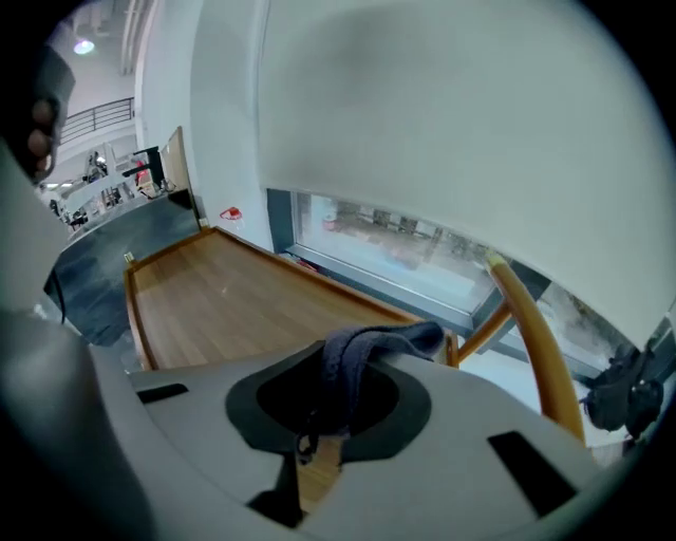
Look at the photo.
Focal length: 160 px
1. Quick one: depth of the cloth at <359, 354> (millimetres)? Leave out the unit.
81
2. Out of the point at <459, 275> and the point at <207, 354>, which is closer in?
point at <207, 354>
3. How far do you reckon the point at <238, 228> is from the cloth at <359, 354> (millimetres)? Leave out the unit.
625
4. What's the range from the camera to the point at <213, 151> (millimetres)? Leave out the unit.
353
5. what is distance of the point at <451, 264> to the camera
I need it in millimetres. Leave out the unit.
605
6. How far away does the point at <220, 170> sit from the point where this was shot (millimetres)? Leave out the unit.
400
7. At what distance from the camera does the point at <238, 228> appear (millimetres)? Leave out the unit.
538
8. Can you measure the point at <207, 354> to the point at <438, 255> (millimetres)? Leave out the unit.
808
